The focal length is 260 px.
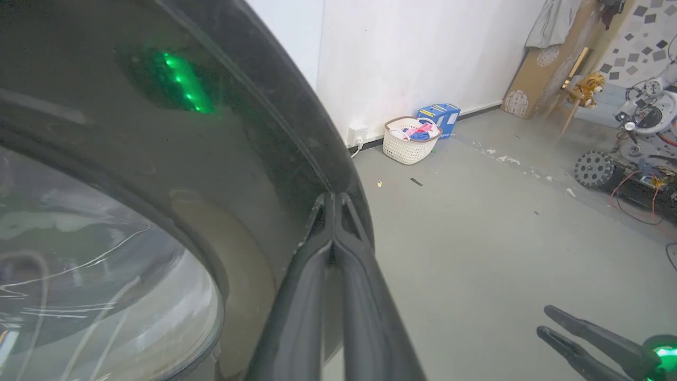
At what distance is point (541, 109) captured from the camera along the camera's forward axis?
2289 millimetres

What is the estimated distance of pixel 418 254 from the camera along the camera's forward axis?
88.4 centimetres

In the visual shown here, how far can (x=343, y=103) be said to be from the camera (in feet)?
3.515

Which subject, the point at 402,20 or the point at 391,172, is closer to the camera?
the point at 402,20

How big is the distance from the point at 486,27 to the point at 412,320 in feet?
5.358

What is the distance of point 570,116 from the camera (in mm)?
2107

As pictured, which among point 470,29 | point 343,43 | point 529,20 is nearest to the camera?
point 343,43

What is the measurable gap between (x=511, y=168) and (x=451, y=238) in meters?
0.829

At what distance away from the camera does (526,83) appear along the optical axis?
84.57 inches

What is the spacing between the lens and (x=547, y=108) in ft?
7.746

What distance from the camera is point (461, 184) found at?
127.1 centimetres

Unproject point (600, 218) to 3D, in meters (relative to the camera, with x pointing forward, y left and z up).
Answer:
(1.178, -1.267, -0.163)

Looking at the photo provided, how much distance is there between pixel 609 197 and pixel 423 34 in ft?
4.442

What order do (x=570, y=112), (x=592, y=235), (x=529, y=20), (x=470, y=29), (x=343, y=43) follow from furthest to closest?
(x=570, y=112)
(x=529, y=20)
(x=470, y=29)
(x=592, y=235)
(x=343, y=43)

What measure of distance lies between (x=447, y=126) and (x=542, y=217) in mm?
734

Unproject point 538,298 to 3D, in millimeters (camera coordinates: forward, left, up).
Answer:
(793, -641, -360)

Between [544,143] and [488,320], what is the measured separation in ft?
5.634

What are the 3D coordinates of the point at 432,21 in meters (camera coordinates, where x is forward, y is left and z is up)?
(1.149, -0.440, 0.738)

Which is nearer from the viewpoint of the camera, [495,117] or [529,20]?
[529,20]

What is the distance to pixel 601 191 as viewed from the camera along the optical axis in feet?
4.543

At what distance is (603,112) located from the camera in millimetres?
1958

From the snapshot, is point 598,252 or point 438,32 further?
point 438,32

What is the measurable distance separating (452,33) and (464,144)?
2.187 ft
